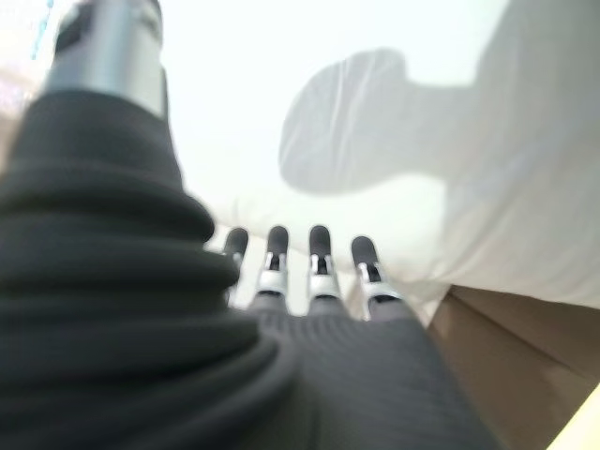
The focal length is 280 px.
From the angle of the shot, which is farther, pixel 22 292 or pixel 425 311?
pixel 425 311

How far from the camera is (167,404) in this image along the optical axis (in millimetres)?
47

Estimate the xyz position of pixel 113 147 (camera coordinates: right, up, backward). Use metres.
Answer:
(-0.032, 0.016, -0.056)

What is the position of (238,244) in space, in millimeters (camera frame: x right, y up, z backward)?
(-18, -8, -138)

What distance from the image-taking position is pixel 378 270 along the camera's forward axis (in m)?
0.133

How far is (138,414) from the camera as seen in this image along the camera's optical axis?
0.150 ft

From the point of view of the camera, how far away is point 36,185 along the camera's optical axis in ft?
0.160

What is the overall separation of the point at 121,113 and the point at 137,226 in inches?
0.95

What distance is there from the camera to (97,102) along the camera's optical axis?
0.056 m

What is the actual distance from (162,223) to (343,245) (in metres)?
0.215

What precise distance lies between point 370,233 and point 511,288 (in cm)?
12.4

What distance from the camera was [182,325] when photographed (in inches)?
2.07

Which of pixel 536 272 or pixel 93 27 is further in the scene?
pixel 536 272

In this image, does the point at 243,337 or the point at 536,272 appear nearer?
the point at 243,337

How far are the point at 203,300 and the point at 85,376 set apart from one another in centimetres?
2.3

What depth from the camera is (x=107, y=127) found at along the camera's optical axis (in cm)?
5.6

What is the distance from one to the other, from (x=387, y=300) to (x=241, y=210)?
0.246 metres

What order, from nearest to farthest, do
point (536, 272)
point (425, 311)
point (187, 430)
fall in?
1. point (187, 430)
2. point (536, 272)
3. point (425, 311)

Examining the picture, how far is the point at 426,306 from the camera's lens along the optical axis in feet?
1.167

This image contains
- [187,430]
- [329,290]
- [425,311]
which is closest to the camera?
[187,430]

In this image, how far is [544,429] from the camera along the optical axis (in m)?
0.290

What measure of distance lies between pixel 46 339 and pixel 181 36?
52.8cm

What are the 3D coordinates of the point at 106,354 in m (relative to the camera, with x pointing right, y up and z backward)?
(-0.027, -0.021, -0.046)
